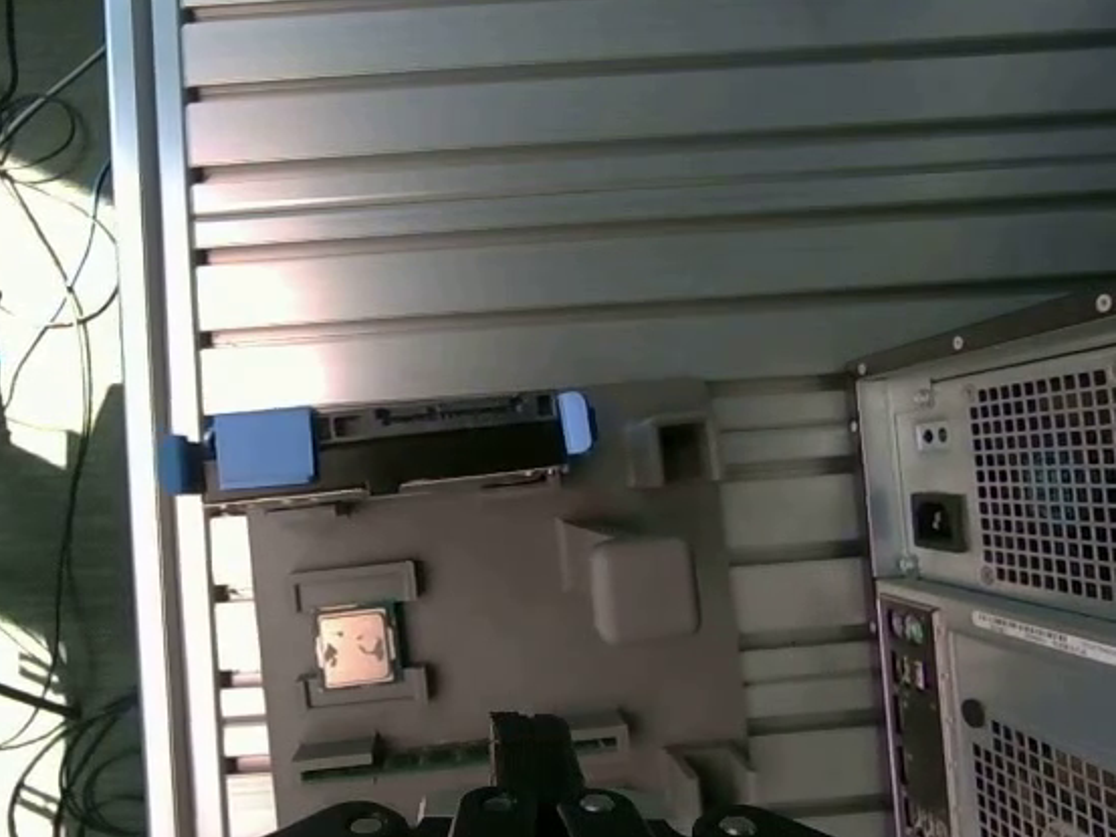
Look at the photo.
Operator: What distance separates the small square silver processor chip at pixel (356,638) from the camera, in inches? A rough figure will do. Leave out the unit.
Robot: 14
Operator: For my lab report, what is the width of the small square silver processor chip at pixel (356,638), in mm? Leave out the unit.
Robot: 34
